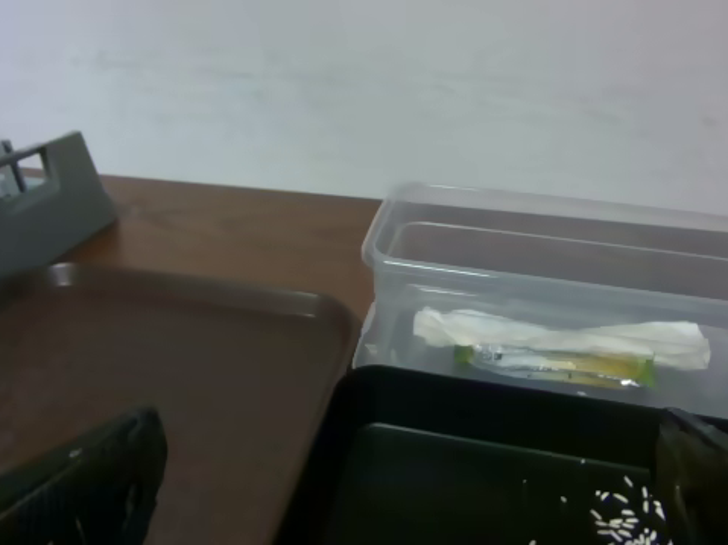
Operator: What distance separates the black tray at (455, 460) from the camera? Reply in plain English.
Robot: Looks like 0.291 metres.
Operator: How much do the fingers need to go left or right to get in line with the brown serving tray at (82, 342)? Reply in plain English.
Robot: Just about 0.234 metres to the left.
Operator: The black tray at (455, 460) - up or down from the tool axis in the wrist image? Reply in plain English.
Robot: Go down.
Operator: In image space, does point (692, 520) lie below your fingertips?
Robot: Yes.
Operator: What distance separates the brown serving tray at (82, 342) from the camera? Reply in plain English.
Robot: Roughly 0.357 metres.
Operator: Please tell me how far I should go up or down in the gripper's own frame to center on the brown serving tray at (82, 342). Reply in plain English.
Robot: Move 0.125 metres down.
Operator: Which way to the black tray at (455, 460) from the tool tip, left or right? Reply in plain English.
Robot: That's right.
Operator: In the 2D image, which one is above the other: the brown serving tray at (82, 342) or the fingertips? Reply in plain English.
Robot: The brown serving tray at (82, 342) appears above the fingertips in the 2D image.
